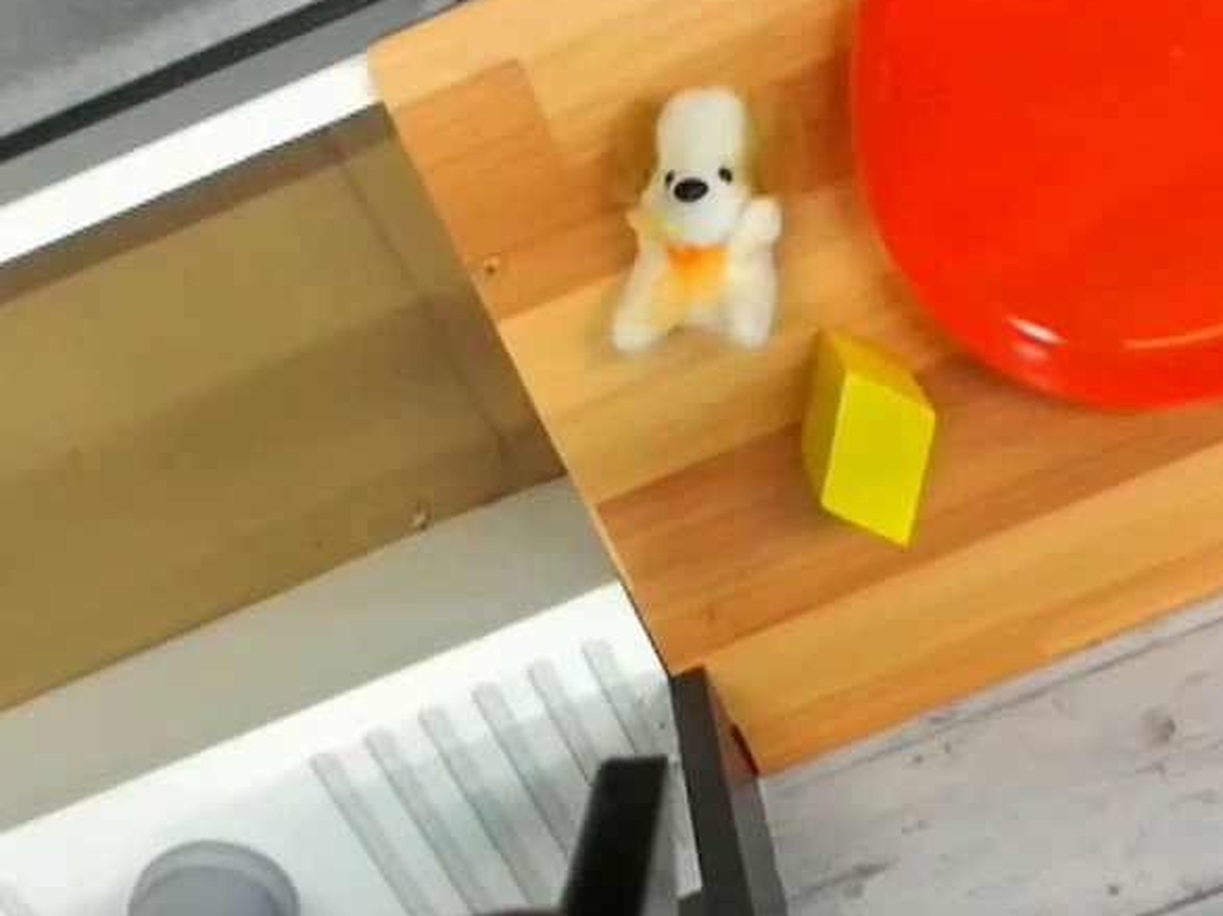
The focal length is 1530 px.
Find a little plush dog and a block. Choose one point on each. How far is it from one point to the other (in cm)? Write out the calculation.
Little plush dog: pixel (700, 284), depth ~ 39.5 cm
Block: pixel (867, 441), depth ~ 38.8 cm
Difference across the image ~ 6.0 cm
Depth difference = 39.5 - 38.8 = 0.7 cm
Distance = sqrt(difference across the image**2 + depth difference**2) = sqrt(6.0**2 + 0.7**2) = 6.0 cm
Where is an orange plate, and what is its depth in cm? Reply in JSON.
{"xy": [1192, 76], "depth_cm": 39.9}
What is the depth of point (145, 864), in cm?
51.6
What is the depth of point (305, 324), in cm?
50.6
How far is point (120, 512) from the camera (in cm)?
53.1
